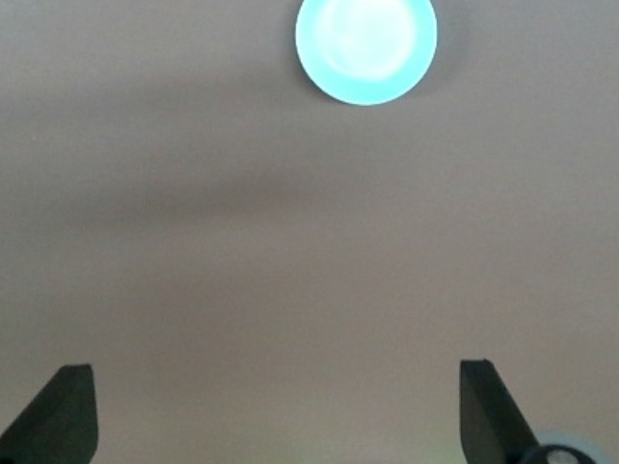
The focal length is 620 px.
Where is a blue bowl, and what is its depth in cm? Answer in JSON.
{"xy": [363, 32], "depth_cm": 56.2}
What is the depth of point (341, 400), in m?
0.675
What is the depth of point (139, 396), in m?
0.689
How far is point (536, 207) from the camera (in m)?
0.600
